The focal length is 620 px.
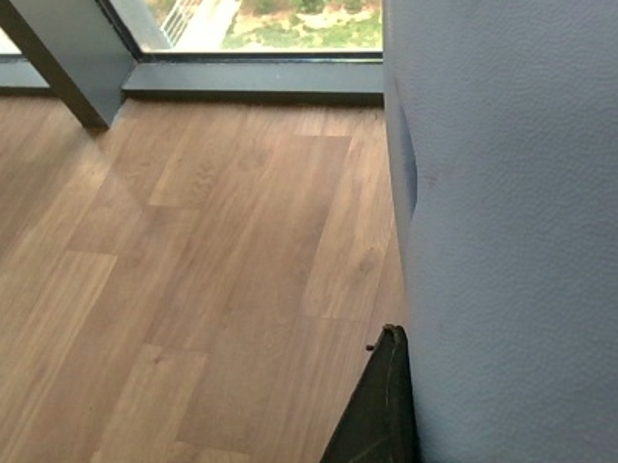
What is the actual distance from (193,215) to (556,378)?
3.138 feet

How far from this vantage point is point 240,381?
0.794 m

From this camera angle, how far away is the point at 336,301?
819 millimetres

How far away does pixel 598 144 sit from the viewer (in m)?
0.063

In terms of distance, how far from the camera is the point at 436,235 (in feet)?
0.240

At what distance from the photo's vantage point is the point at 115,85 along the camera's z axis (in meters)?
1.198

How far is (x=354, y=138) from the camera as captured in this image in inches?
39.51

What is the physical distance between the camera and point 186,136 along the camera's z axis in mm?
1121

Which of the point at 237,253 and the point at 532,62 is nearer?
the point at 532,62

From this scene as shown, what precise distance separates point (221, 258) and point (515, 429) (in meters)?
0.873

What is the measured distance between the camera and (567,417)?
63 millimetres

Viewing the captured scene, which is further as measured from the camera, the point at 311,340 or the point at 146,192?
the point at 146,192

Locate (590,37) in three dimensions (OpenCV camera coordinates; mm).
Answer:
(31, -21, 64)

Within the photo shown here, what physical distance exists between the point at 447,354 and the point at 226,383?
0.759m

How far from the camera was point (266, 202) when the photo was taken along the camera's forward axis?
966mm

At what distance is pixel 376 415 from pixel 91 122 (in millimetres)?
1219

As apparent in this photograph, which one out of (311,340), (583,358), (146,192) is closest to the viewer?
(583,358)

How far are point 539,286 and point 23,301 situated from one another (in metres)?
1.041

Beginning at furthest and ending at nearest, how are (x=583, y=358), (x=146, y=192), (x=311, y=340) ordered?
(x=146, y=192) → (x=311, y=340) → (x=583, y=358)

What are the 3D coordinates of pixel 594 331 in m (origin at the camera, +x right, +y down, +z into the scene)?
(0.030, 0.011, 0.063)

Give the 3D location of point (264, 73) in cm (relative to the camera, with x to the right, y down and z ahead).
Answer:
(-8.0, -29.3, 114.4)

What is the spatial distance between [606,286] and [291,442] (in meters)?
0.705

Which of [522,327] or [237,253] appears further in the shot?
[237,253]
